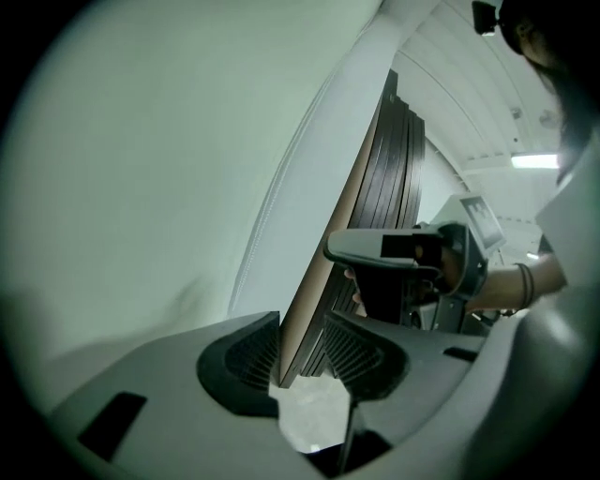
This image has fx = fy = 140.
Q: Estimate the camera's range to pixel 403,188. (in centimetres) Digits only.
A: 62.8
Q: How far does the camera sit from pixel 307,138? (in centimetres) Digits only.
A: 39.7
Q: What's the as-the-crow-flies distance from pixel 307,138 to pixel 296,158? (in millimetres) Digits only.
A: 82
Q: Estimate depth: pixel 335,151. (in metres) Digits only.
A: 0.414
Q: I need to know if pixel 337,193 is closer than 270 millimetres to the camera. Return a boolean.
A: false
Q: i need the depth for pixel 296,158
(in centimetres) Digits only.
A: 41.0
